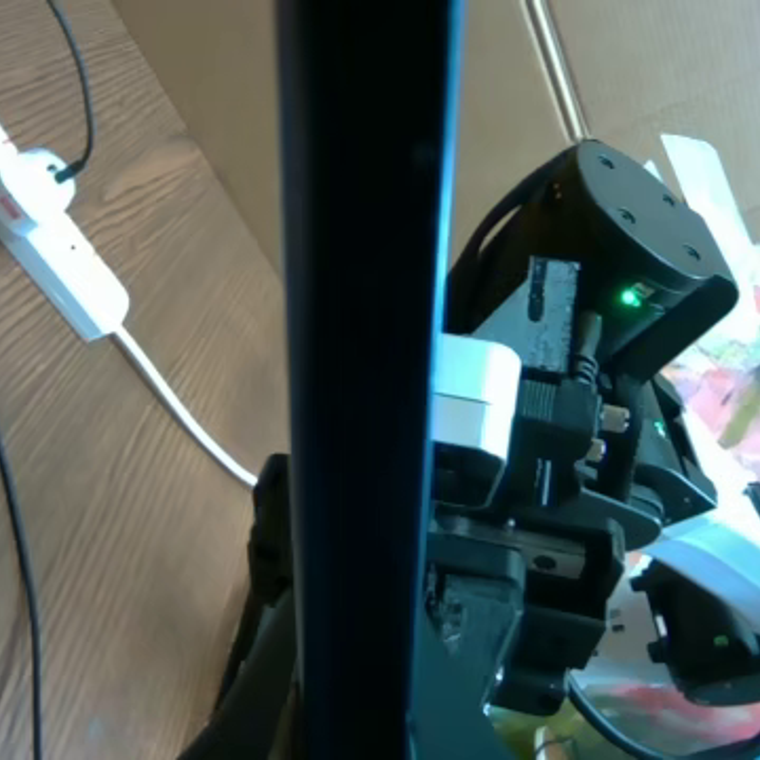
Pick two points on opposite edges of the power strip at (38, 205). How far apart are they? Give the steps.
Physical span ≈ 6.8 cm
Opposite edges: (0, 238), (69, 179)
Apparent span = √((69 − 0)² + (238 − 179)²) = 91 px
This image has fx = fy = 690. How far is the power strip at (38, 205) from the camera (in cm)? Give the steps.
Depth = focal length × physical span ÷ apparent span = 690 × 6.8 ÷ 91 = 51.6 cm
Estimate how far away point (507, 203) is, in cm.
21.8
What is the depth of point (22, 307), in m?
0.52
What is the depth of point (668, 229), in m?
0.20
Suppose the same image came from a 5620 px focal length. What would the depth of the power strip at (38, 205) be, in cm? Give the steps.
Depth = focal length × physical span ÷ apparent span = 5620 × 6.8 ÷ 91 = 420.0 cm
